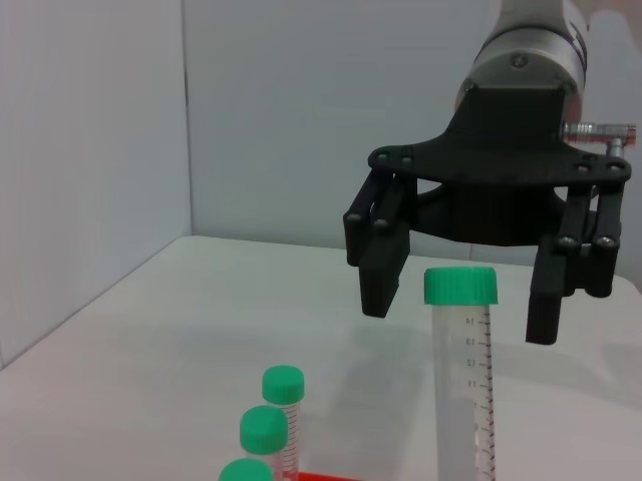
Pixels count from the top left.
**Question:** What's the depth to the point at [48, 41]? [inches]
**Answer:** around 20.8 inches

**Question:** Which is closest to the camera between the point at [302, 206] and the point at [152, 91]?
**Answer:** the point at [152, 91]

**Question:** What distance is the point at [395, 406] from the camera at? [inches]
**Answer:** around 19.2 inches

